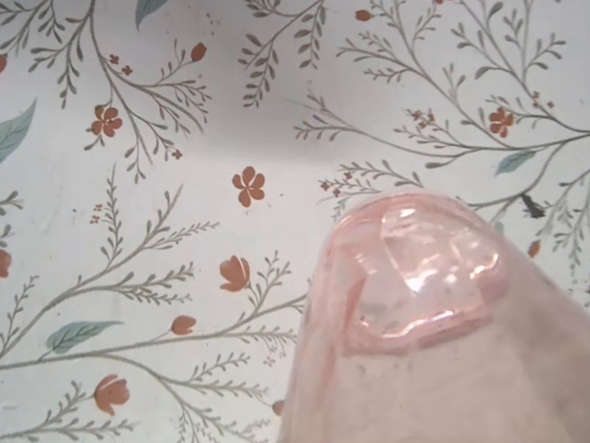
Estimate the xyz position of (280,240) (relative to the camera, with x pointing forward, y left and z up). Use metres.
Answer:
(0.256, 0.008, -0.009)

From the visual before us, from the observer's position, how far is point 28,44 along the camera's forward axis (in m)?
0.22

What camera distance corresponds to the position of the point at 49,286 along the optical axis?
0.22 metres

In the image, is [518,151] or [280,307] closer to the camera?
[280,307]

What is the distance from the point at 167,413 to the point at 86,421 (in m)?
0.04

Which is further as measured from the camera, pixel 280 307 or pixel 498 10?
pixel 498 10

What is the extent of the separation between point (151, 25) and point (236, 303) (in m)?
0.13

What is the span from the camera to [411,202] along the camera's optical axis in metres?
0.29

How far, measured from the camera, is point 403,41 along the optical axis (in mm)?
280

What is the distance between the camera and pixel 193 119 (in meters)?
0.24

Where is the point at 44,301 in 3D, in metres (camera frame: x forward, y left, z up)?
(0.221, 0.109, -0.032)

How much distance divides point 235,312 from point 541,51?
0.719 ft

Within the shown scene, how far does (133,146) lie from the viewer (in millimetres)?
234

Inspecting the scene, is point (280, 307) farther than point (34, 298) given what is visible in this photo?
Yes

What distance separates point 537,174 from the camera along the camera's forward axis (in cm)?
30.5

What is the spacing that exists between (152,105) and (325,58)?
0.09 meters

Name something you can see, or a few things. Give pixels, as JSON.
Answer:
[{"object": "tilted pink tumbler", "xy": [482, 410]}]

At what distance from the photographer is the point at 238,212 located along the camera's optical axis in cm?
24.9
